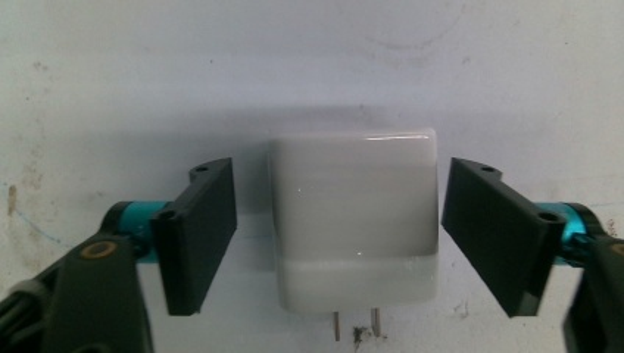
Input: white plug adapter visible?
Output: yes
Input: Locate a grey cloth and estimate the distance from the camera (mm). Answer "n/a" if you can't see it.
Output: n/a
